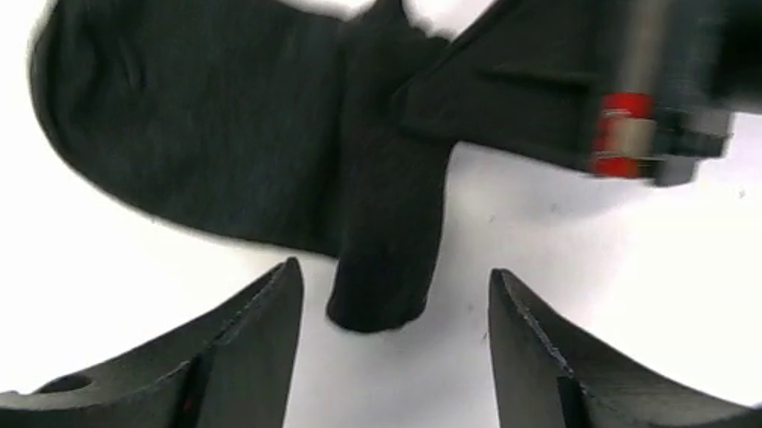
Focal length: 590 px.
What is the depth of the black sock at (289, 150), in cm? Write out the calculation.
True size ~ 13.3 cm
Edge pixels: (45, 132), (446, 162)
Size in pixels = sqrt((446 - 45)**2 + (162 - 132)**2) = 402 px
Depth = focal length * true size / size in pixels = 590 * 13.3 / 402 = 19.5 cm
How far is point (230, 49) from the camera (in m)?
0.209
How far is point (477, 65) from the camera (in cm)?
18.4
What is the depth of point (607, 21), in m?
0.153
